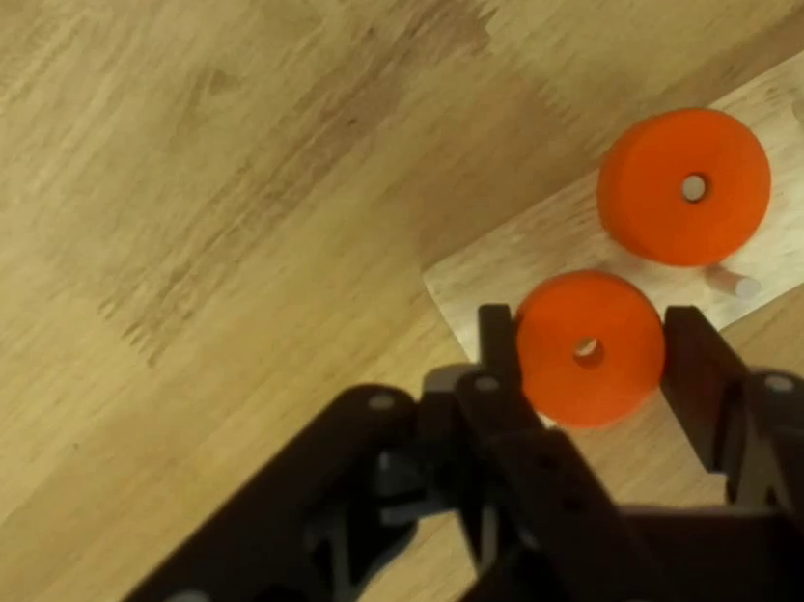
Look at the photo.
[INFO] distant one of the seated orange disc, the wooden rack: wooden rack
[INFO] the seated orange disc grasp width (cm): 3.8
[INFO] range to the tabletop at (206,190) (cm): 19.3
